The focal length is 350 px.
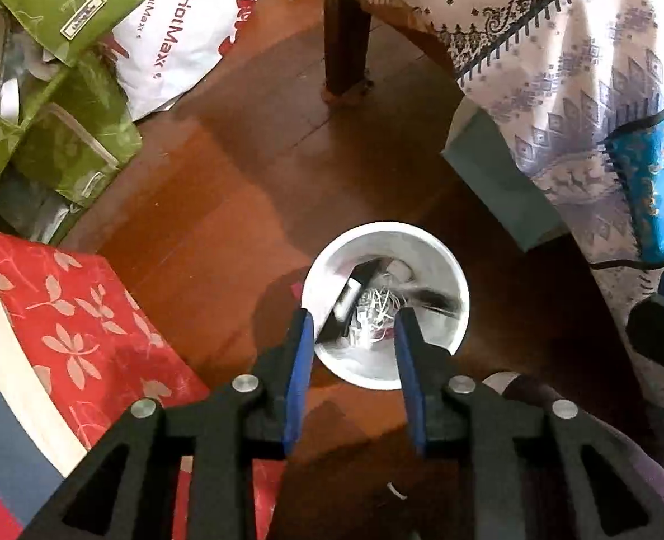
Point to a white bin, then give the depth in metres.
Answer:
(453, 320), 0.386 metres

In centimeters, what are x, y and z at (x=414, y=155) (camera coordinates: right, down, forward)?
(15.1, -20.8, 59.2)

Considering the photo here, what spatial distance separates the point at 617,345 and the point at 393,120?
0.693 metres

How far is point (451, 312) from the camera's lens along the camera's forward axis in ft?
1.289

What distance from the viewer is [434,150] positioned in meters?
0.593

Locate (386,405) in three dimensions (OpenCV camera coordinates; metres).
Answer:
(0.090, 0.234, 0.554)

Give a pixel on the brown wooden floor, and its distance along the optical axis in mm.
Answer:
(220,207), 585 mm

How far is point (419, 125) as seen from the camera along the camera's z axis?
597mm

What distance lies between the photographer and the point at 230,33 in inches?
22.59

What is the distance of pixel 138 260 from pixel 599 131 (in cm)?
69.4

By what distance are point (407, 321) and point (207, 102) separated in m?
0.664

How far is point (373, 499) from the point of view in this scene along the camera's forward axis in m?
0.533

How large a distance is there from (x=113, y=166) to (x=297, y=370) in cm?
66.2

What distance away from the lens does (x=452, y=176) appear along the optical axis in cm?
58.8

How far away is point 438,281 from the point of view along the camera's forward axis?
42.3 centimetres

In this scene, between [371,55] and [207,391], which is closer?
[207,391]

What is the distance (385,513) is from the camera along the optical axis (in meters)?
0.528

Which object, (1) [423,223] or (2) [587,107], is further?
(1) [423,223]

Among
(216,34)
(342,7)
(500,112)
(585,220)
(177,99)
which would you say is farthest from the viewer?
(177,99)
